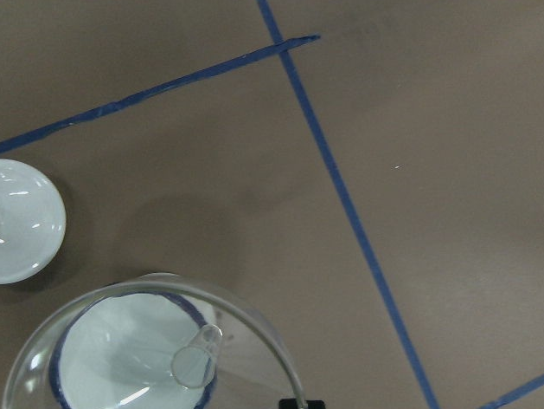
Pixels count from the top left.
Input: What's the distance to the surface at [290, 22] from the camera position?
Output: 33.8 cm
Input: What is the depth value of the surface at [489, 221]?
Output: 32.7 cm
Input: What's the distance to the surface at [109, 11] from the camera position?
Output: 34.4 cm
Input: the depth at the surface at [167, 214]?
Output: 33.5 cm
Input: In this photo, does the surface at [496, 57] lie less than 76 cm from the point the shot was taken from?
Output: yes
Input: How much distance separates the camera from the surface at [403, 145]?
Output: 33.1 cm
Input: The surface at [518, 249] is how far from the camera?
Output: 32.5 cm
